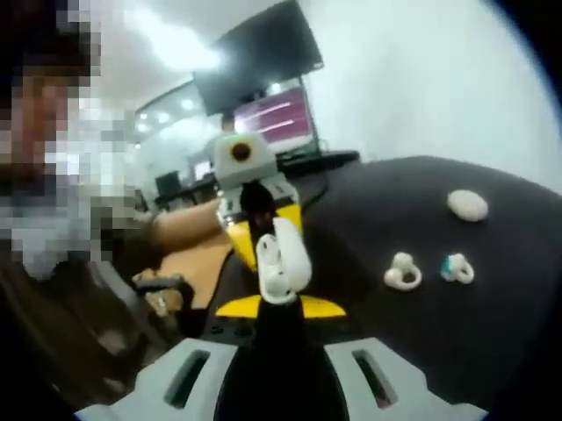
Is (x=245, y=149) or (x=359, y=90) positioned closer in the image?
(x=245, y=149)

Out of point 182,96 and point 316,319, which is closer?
point 316,319

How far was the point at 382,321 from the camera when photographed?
0.278ft

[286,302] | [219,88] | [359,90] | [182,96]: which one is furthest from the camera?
[182,96]

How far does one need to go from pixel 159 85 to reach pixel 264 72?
286.1 centimetres

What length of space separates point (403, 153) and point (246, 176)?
33.08 inches

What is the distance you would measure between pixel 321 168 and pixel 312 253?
44.97 inches

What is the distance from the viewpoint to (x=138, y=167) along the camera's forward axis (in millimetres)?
2301

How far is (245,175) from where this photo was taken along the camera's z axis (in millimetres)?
201

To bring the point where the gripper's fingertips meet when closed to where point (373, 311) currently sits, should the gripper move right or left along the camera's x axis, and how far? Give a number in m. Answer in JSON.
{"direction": "right", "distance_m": 0.047}

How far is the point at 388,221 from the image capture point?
7.69 inches

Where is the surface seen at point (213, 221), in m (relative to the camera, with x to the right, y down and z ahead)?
(-0.115, 0.017, 0.306)

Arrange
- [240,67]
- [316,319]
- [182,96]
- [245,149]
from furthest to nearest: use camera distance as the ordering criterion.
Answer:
[182,96] > [240,67] > [245,149] > [316,319]

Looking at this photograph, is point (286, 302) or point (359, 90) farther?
point (359, 90)

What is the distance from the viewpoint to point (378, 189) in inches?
12.17

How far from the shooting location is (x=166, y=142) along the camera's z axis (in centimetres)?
233.3

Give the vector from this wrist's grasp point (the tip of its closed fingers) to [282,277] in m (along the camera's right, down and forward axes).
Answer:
(-0.010, -0.017, -0.024)

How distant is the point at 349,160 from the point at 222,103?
0.918 m

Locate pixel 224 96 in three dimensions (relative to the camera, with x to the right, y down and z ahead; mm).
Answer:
(-259, -532, 708)

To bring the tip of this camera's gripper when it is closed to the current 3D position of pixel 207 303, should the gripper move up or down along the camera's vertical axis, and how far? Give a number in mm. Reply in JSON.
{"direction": "down", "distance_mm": 28}

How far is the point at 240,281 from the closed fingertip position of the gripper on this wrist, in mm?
65

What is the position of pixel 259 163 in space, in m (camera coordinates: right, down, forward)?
(-0.023, -0.052, 0.197)

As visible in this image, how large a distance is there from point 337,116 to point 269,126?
0.845 meters

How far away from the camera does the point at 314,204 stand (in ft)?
1.042

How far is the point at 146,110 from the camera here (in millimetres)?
2149

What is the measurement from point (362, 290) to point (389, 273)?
0.023 m

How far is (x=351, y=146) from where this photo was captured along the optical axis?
1241 mm
